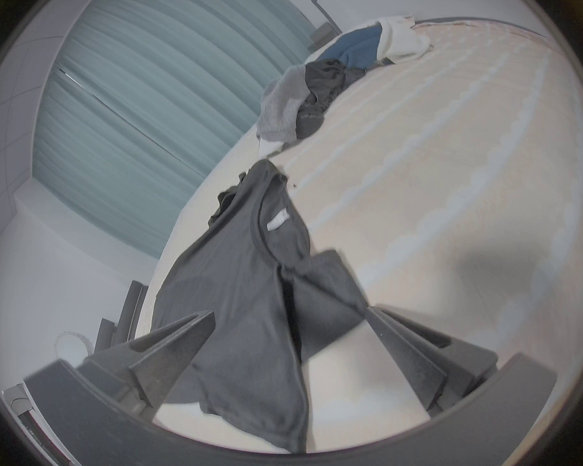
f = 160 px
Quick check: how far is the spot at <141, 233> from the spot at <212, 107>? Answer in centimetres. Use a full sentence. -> The vector from the spot at <141, 233> to the spot at <212, 107> has a length of 180.5cm.
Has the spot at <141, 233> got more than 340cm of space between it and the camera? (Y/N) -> N
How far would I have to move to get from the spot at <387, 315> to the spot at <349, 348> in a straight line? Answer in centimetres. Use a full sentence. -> The distance of the spot at <387, 315> from the spot at <349, 348> is about 3.8cm.
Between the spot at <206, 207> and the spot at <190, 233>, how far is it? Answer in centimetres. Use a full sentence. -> Measured point to point, the spot at <190, 233> and the spot at <206, 207> are 11.3cm apart.
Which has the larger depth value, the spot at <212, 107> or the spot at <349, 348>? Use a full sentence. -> When the spot at <212, 107> and the spot at <349, 348> are compared by camera distance, the farther is the spot at <212, 107>.
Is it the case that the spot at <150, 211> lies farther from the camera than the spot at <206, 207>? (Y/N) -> Y
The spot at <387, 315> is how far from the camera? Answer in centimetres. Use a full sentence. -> The depth of the spot at <387, 315> is 7.5cm.
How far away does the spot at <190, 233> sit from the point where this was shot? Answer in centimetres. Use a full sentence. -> Measured from the camera, the spot at <190, 233> is 53.3cm away.
